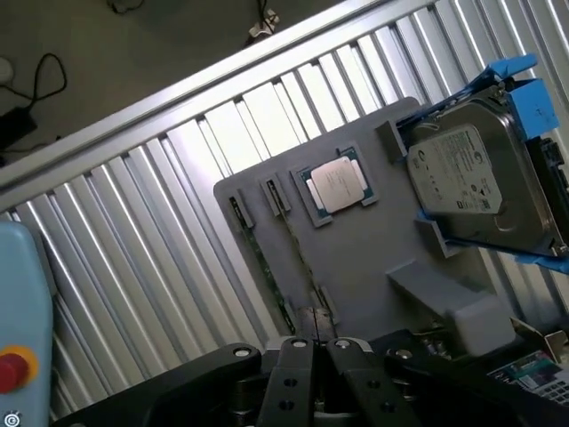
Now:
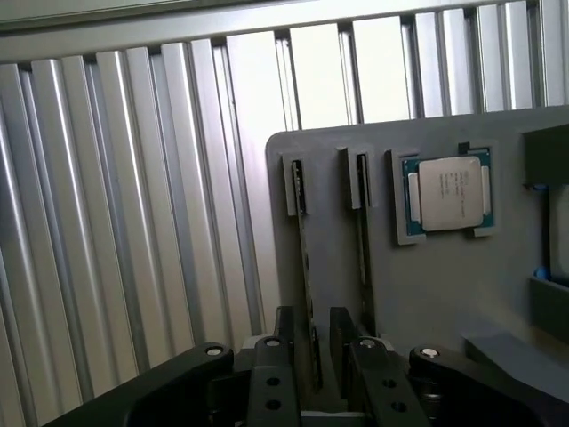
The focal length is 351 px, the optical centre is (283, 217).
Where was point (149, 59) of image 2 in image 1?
[124, 162]
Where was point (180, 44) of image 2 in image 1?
[140, 147]
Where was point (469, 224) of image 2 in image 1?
[356, 199]
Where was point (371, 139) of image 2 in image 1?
[277, 166]
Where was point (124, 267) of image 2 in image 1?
[151, 299]
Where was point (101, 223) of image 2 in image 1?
[127, 275]
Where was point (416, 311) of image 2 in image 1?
[347, 266]
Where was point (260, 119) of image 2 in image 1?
[205, 176]
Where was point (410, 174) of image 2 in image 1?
[307, 181]
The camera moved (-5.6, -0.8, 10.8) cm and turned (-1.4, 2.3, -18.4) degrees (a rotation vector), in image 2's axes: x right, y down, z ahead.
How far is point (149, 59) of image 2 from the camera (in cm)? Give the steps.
Match in image 1: (124, 162)
Lens distortion: small
Without the rotation = (124, 162) rotated by (1.4, -2.3, 18.4) degrees = (134, 101)
Parallax in y = 101 − 59 = 42 px
Pixels from centre = 101 − 217 = -116 px
Depth = (focal length × move down − pixels from centre × move ahead) ÷ parallax = (351 × (-0.8) − (-116) × 10.8) ÷ 42 = (-280.8 − (-1252.8)) ÷ 42 = 972 ÷ 42 = 23.1 cm
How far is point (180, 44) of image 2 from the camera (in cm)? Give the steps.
Match in image 1: (140, 147)
Lens distortion: small
Without the rotation = (140, 147) rotated by (1.4, -2.3, 18.4) degrees = (154, 92)
Parallax in y = 92 − 44 = 48 px
Pixels from centre = 92 − 217 = -125 px
Depth = (focal length × move down − pixels from centre × move ahead) ÷ parallax = (351 × (-0.8) − (-125) × 10.8) ÷ 48 = (-280.8 − (-1350)) ÷ 48 = 1069.2 ÷ 48 = 22.3 cm
